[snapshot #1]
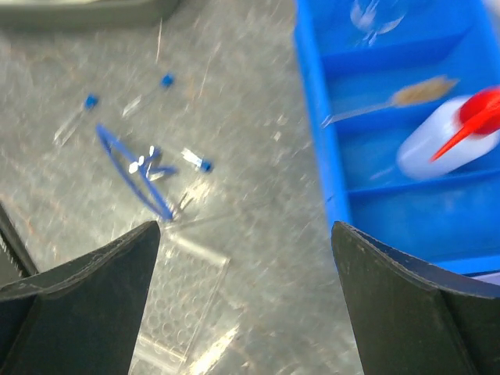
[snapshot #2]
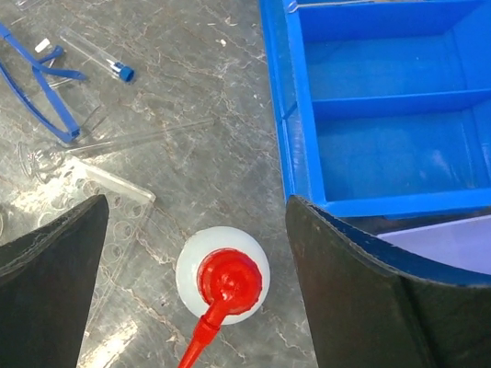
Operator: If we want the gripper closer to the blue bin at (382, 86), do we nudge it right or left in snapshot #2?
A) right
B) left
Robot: A
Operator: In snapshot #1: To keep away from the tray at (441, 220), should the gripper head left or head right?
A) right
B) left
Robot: B
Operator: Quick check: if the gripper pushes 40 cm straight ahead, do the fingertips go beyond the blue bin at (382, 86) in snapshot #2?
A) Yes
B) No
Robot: A
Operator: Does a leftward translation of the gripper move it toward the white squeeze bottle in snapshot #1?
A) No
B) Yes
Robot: A
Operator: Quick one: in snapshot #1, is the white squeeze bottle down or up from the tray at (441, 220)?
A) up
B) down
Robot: A
